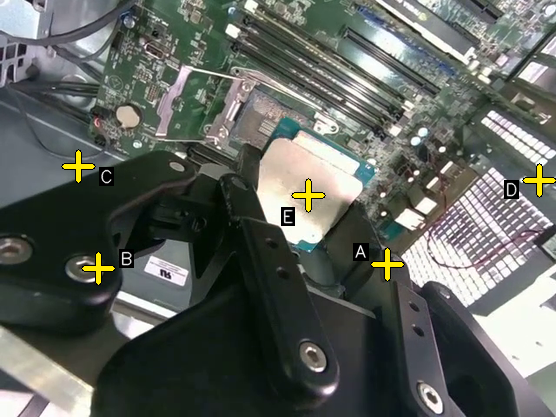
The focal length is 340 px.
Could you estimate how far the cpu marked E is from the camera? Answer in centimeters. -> 14.4 centimetres
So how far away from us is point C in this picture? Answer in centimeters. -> 28.3 centimetres
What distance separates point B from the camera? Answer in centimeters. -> 6.1 centimetres
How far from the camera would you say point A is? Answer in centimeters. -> 11.4 centimetres
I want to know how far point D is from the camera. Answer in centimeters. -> 20.6 centimetres
